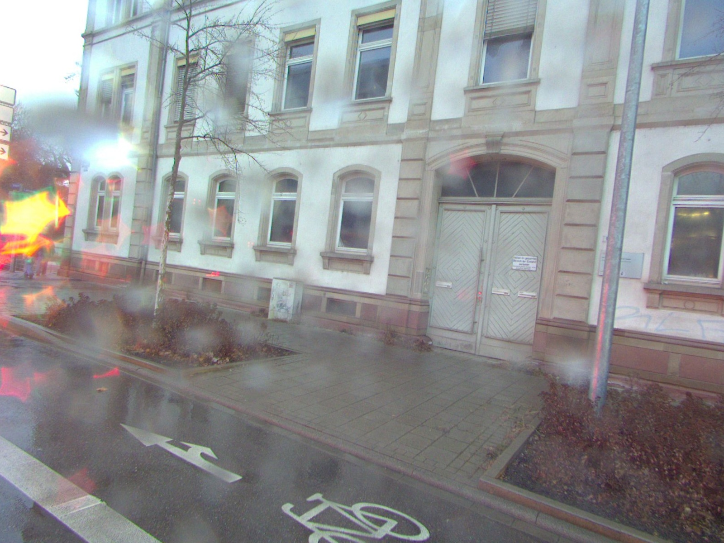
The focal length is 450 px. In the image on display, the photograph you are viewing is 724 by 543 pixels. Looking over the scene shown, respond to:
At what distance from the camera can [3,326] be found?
7797 mm

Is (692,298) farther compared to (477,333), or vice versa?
(477,333)

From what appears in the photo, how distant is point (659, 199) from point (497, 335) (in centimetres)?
374

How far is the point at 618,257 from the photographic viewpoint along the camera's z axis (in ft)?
25.7

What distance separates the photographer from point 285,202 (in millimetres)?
12210

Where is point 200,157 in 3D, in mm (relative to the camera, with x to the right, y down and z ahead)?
(-5075, -3440, 14217)

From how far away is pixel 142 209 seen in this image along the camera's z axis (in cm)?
1531

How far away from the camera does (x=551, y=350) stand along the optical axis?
26.9ft

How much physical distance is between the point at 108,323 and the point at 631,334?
916 cm

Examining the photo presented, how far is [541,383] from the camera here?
7.38 meters

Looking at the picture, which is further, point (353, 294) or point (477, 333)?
point (353, 294)

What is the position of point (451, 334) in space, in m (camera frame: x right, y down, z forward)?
(1.99, 1.34, 9.88)

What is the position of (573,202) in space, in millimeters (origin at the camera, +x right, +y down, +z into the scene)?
(3914, -1223, 8231)

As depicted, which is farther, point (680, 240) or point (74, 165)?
point (74, 165)

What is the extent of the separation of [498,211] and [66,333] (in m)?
8.38

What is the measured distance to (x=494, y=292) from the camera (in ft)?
30.8

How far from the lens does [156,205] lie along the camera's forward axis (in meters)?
15.3

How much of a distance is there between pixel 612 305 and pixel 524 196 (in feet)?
8.96

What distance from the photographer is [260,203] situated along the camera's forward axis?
12710 millimetres

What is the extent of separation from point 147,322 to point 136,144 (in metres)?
10.9

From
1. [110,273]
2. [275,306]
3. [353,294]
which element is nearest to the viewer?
[353,294]

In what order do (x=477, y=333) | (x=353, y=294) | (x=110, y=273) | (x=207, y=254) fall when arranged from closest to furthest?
(x=477, y=333) < (x=353, y=294) < (x=207, y=254) < (x=110, y=273)

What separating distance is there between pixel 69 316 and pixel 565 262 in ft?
30.0
